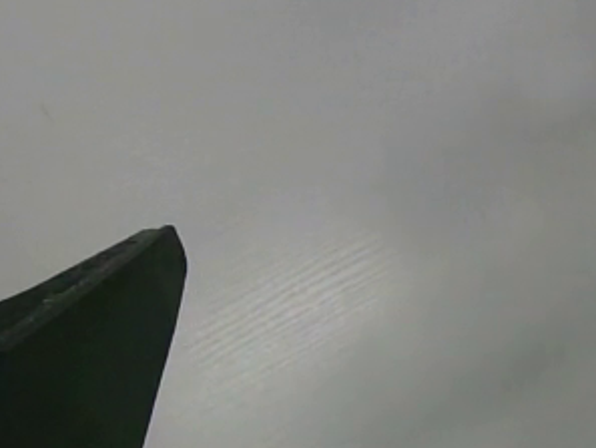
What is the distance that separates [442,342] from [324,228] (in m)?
0.085

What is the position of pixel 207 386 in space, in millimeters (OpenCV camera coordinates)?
(-44, 81, 412)

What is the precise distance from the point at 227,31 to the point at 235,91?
35mm

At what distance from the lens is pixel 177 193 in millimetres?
428

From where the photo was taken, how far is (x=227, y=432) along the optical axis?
0.408 m

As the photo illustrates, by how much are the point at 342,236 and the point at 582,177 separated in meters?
0.131

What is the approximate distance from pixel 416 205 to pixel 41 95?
0.212 meters

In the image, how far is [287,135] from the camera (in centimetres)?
42.4

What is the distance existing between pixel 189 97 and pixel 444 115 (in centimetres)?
13.8

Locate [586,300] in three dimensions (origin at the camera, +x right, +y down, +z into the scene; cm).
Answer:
(14.9, 4.0, 39.2)

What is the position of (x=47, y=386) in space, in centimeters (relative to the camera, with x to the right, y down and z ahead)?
(-3.1, 2.0, 10.5)

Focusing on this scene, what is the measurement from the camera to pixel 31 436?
102 millimetres

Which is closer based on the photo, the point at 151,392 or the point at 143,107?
the point at 151,392

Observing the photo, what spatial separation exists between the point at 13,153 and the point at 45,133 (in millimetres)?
19

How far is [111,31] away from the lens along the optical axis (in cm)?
44.6

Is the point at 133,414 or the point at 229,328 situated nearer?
the point at 133,414

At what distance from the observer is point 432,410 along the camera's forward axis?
39.5 cm

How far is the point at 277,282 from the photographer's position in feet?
1.359

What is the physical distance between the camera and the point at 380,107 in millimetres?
420

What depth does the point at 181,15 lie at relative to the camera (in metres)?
0.442
